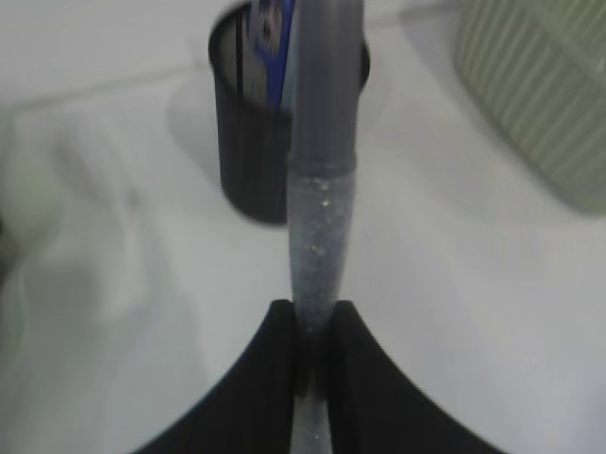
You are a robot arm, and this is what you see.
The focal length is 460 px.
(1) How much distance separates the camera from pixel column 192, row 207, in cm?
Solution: 32.0
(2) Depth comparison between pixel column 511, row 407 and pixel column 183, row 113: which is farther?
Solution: pixel column 183, row 113
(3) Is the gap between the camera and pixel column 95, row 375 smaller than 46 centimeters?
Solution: yes
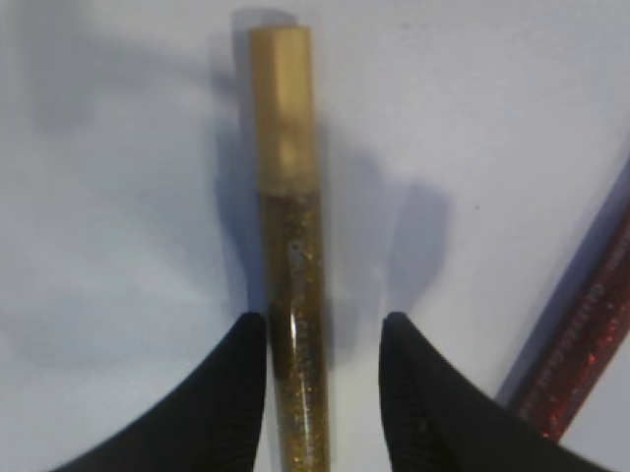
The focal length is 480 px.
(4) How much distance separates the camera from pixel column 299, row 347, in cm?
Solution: 11.5
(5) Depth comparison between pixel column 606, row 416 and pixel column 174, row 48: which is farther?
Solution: pixel column 606, row 416
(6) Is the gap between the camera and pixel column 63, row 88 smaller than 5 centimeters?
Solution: no
